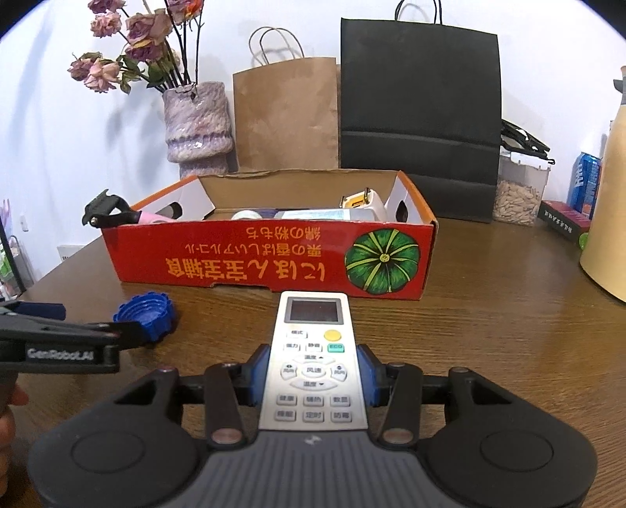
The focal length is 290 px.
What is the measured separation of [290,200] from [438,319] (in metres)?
0.299

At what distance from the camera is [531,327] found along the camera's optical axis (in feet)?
0.648

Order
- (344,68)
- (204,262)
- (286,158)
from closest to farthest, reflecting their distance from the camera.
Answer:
(204,262) → (344,68) → (286,158)

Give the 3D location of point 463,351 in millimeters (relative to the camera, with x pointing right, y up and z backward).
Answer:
(106, -49, -185)

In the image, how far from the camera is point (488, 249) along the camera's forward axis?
1.063 ft

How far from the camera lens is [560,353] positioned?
0.167m

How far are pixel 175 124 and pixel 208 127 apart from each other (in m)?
0.064

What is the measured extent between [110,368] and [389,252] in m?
0.201

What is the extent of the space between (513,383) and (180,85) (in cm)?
59.8

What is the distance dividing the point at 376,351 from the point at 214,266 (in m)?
0.154

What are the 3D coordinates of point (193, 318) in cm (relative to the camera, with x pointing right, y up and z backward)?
(-10.0, -3.0, -22.5)

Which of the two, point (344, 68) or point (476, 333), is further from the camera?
point (344, 68)

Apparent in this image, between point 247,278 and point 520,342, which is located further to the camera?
point 247,278

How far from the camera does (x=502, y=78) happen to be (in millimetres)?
354

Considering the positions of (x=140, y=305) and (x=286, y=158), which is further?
(x=286, y=158)

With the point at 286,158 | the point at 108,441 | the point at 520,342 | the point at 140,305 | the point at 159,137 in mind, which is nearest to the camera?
the point at 108,441

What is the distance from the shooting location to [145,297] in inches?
8.56

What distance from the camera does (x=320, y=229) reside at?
212mm

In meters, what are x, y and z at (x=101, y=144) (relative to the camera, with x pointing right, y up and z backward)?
(-0.609, 0.395, -0.595)

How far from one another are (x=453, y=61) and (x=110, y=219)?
1.585 ft

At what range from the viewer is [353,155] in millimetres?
408

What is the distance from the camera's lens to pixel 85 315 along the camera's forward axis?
22.9cm

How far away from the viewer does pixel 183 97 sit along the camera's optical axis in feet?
1.279
